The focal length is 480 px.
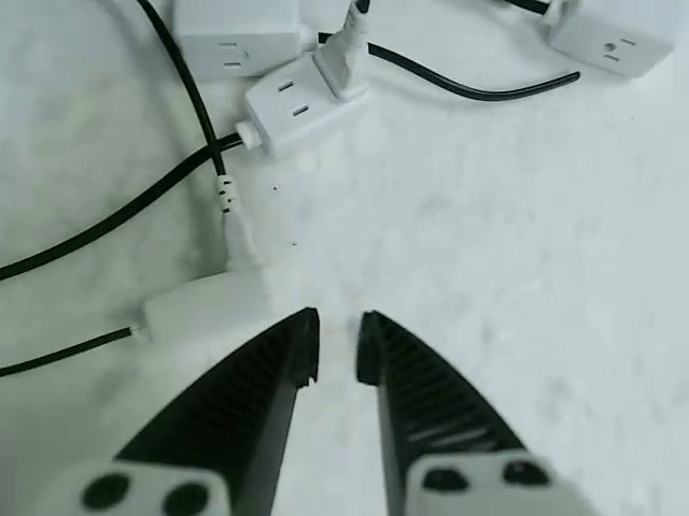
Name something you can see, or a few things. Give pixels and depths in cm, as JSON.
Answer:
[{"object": "white two-prong plug", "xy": [345, 62], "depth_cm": 18.2}, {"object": "ribbed plug boot", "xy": [231, 227], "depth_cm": 19.0}]

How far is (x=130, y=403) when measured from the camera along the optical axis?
198mm

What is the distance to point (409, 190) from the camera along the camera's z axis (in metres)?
0.22

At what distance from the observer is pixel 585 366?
21.8 centimetres

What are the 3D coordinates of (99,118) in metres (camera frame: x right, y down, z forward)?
(-0.110, -0.060, 0.211)

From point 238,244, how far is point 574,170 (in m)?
0.16

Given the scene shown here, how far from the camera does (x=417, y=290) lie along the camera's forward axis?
0.705 feet

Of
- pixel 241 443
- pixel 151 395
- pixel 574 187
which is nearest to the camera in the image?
pixel 241 443

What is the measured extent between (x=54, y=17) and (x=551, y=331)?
0.859ft

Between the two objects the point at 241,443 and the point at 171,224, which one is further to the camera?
the point at 171,224

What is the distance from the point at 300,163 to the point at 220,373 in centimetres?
13.0

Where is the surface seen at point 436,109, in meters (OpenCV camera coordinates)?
(0.038, -0.069, 0.226)

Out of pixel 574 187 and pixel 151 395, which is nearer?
pixel 151 395

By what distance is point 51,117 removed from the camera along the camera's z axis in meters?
0.21

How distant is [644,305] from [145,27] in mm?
259

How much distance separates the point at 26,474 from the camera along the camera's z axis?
19.1cm

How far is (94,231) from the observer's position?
0.20 meters

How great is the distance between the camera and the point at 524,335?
0.22 meters
